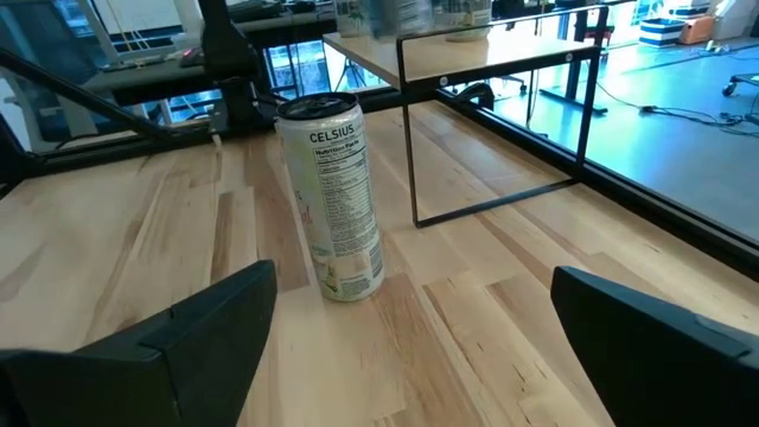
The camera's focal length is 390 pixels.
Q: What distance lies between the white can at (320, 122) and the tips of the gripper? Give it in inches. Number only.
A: 6.1
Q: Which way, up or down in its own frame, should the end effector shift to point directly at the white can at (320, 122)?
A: up
